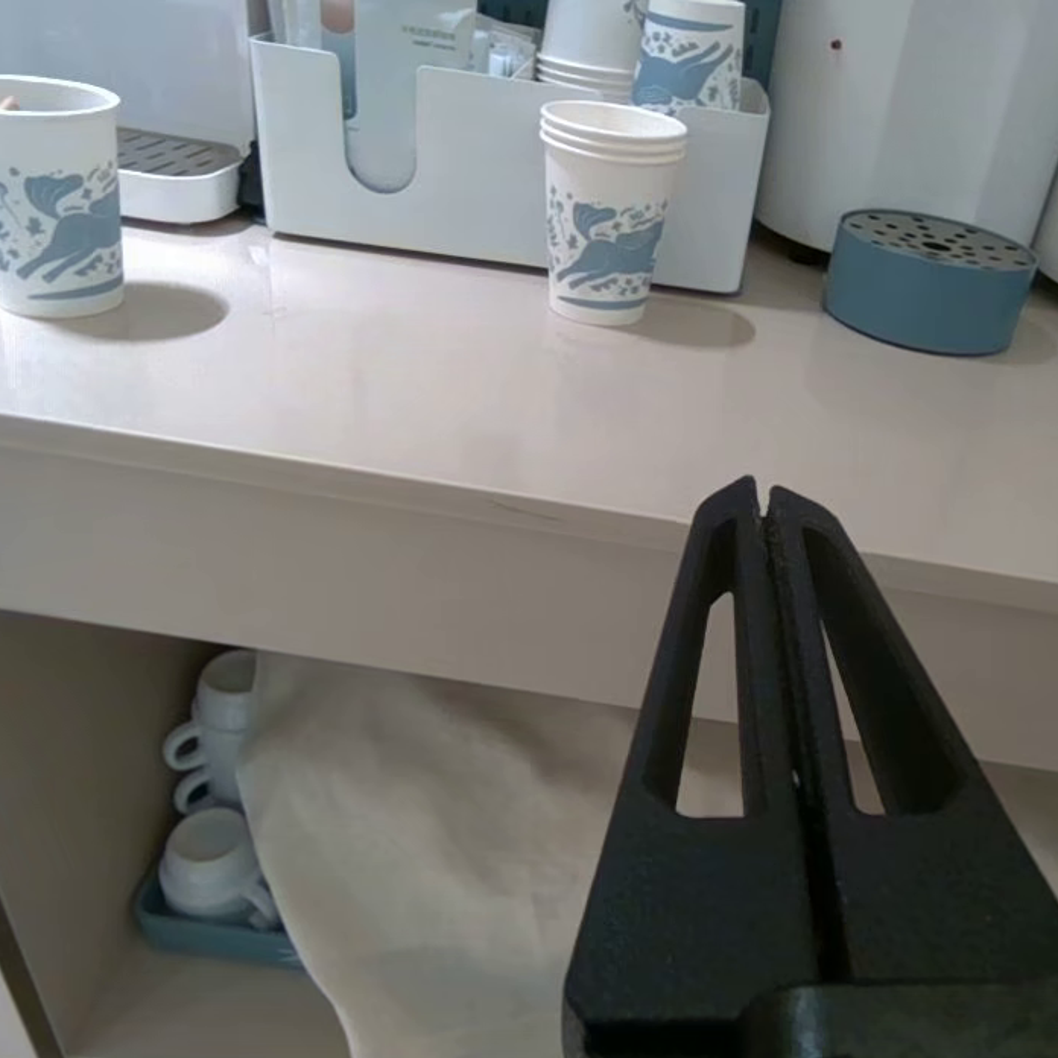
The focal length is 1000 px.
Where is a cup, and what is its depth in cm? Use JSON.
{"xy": [31, 146], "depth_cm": 39.8}
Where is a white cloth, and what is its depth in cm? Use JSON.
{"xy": [429, 785], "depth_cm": 67.8}
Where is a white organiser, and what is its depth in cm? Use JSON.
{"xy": [464, 215], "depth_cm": 56.5}
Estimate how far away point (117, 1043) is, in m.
0.677
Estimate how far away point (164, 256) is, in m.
0.525
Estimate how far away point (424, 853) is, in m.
0.671
